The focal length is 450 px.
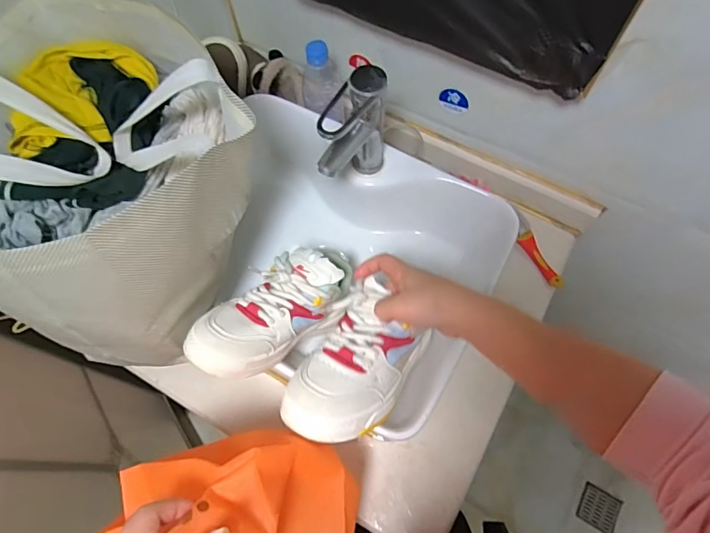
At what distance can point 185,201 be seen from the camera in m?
0.40

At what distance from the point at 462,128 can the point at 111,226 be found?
0.56 meters

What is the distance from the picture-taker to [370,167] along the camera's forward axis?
0.66 meters

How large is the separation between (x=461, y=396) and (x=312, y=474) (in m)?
0.29

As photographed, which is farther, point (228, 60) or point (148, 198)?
point (228, 60)

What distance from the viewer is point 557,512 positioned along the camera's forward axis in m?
1.21

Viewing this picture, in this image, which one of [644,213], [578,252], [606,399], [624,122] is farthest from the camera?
[578,252]

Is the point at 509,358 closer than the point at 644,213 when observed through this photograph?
Yes

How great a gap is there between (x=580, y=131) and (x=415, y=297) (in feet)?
1.28

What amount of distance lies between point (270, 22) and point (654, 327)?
874 millimetres

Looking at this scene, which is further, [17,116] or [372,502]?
[372,502]

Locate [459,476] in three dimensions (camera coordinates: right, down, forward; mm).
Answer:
(139, 280, 598)

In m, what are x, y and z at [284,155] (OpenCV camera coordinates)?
(-0.122, -0.191, 0.769)

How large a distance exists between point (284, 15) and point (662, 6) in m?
0.56

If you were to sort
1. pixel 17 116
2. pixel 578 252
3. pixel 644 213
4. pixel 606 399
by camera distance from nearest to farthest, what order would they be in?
pixel 606 399
pixel 17 116
pixel 644 213
pixel 578 252

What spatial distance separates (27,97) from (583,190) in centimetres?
73.3

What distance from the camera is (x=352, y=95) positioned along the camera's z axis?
537 millimetres

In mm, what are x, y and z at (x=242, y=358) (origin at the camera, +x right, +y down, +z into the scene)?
(-119, 97, 476)

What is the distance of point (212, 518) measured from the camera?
0.32m

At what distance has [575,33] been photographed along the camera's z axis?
0.49 meters

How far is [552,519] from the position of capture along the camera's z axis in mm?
1202

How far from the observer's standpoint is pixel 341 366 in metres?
0.45

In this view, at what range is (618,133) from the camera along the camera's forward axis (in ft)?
2.01
